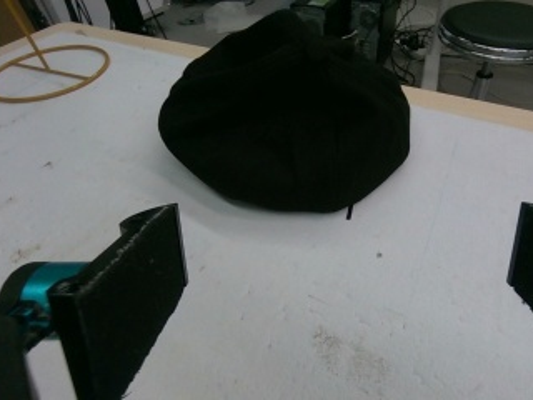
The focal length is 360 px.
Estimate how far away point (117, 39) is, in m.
0.610
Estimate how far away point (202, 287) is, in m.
0.258
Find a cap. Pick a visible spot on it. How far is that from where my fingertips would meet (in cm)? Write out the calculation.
Where the fingertips would meet: at (336, 220), depth ~ 11.2 cm
Cap: at (288, 114), depth ~ 28.9 cm
Ahead = object depth - fingertip depth = 28.9 - 11.2 = 17.7 cm
Right of the fingertips ~ -2.4 cm
Down from the fingertips ~ -7.4 cm
Total distance = sqrt(ahead**2 + right**2 + down**2) = sqrt(17.7**2 + (-2.4)**2 + (-7.4)**2) = 19.3 cm
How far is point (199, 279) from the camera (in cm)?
26.3
